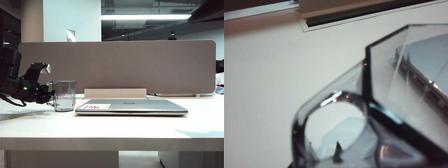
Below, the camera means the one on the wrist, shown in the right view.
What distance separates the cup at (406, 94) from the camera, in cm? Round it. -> 18 centimetres, roughly.
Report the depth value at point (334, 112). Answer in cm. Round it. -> Close to 17 centimetres.
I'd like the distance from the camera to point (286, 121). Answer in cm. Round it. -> Somewhere near 17 centimetres.
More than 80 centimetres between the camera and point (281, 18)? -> no
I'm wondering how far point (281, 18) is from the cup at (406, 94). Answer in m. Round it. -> It's about 0.33 metres.
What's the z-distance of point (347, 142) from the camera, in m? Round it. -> I'd estimate 0.14 metres.
